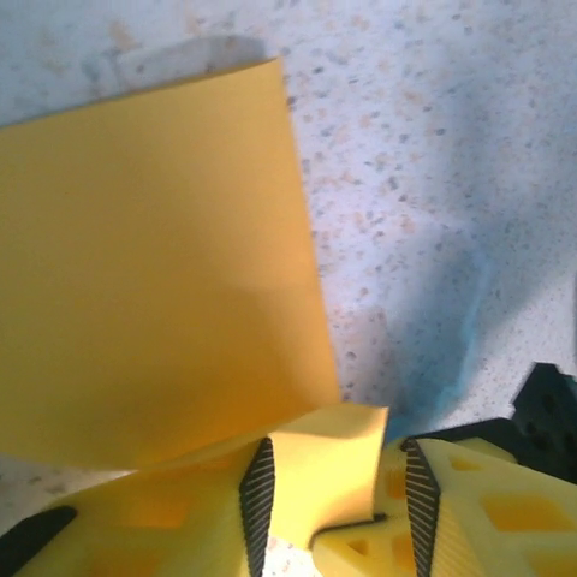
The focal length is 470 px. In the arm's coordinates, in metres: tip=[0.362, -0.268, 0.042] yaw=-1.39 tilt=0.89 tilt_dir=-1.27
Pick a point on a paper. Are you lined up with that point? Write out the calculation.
Paper: at (137, 321)
Spot straight below the gripper: (304, 438)
Offset right in the image ≈ -0.021 m
Offset up in the image ≈ 0.029 m
Image right, in the arm's axes = (cos(yaw), sin(yaw)) = (cos(-1.39), sin(-1.39)) = (0.180, -0.984)
Image up, in the arm's axes = (-sin(yaw), cos(yaw)) = (0.984, 0.180)
Move = offset right * image right + offset up * image up = -0.021 * (0.180, -0.984) + 0.029 * (0.984, 0.180) = (0.025, 0.026) m
Goal = tip + move = (0.362, -0.268) + (0.025, 0.026) = (0.387, -0.242) m
Length of the move = sqrt(0.025^2 + 0.026^2) = 0.036 m
Lined up (within 0.02 m)? 0.036 >= 0.02, so no
